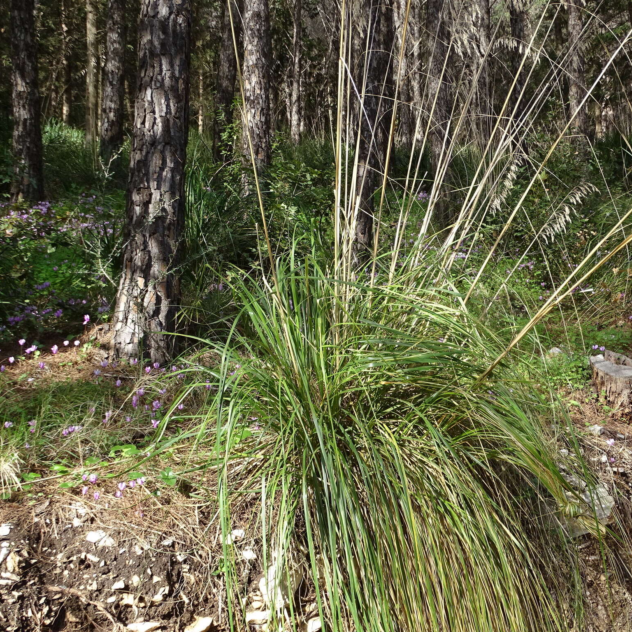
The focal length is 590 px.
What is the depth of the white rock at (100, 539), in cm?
198.0
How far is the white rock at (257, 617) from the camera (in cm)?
192.3
